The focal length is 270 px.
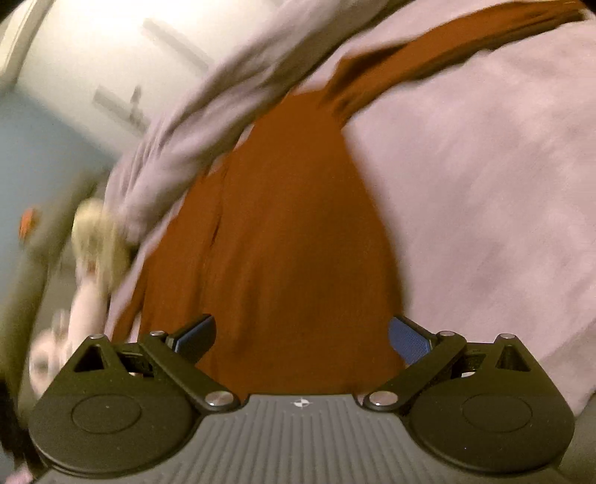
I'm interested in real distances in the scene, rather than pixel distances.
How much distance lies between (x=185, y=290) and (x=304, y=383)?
0.900 feet

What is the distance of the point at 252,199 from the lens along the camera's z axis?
1.313ft

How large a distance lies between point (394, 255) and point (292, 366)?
5.25 inches

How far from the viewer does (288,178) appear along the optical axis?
361 millimetres

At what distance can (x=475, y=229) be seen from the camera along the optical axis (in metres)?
0.18

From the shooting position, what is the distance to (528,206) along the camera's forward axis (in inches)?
5.97

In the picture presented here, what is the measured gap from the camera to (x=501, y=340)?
0.244 ft

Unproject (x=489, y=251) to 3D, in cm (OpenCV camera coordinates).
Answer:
(13.4, 0.2, 16.7)

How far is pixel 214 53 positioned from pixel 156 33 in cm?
56.5

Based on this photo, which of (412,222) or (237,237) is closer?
(412,222)

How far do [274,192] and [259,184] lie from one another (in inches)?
2.09

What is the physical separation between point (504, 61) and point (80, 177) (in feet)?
7.65

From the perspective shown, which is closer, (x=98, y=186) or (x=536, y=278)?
(x=536, y=278)

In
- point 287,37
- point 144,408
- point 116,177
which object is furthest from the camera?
point 116,177

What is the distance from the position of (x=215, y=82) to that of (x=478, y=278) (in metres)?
0.65

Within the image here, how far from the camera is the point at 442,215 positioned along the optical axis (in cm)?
19.9

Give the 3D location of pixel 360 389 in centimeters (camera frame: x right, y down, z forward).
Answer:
(4.5, 10.9, 19.2)

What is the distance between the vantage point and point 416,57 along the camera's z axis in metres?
0.29

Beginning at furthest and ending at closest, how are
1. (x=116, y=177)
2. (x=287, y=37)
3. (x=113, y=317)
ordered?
1. (x=116, y=177)
2. (x=113, y=317)
3. (x=287, y=37)

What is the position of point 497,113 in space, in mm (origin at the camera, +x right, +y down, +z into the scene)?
(179, -123, 185)

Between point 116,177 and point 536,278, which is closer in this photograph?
point 536,278

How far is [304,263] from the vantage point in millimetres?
271

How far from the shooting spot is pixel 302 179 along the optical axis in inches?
13.28
